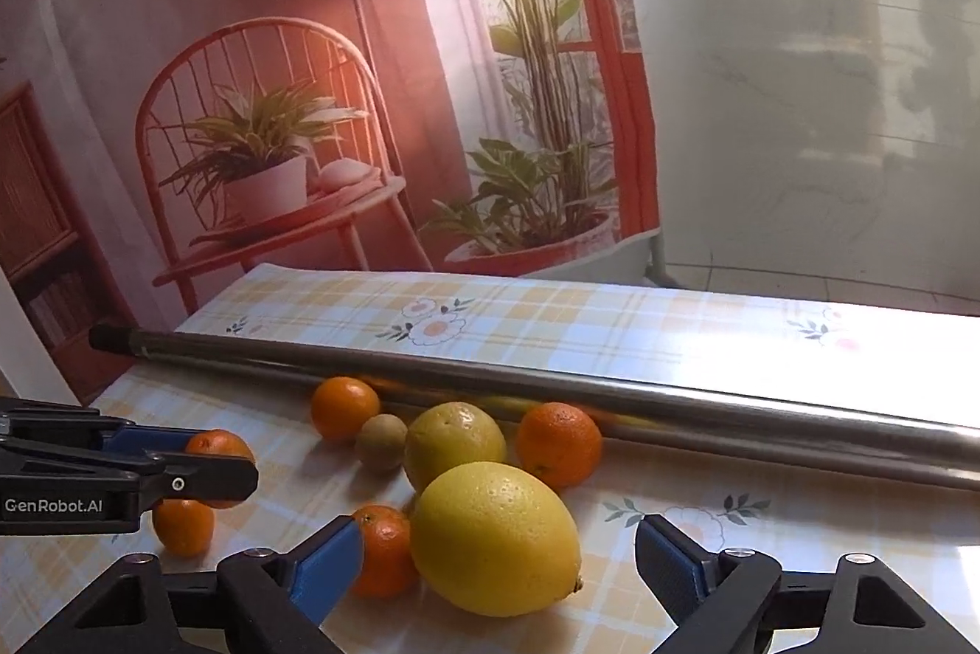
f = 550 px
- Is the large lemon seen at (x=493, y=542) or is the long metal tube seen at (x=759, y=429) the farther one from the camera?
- the long metal tube
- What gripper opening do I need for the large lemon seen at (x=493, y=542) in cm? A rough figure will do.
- approximately 6 cm
